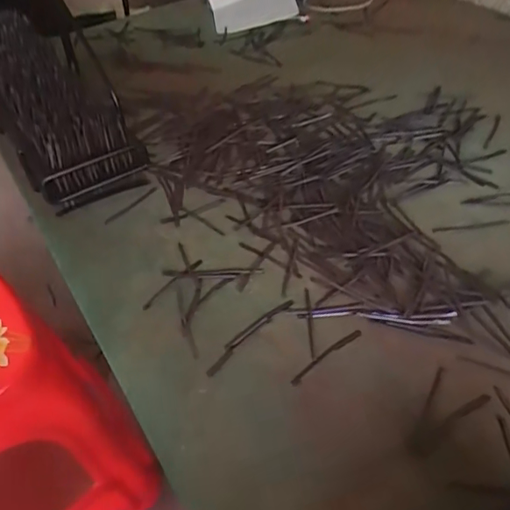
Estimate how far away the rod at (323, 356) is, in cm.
51.9
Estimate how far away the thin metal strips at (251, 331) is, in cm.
54.2
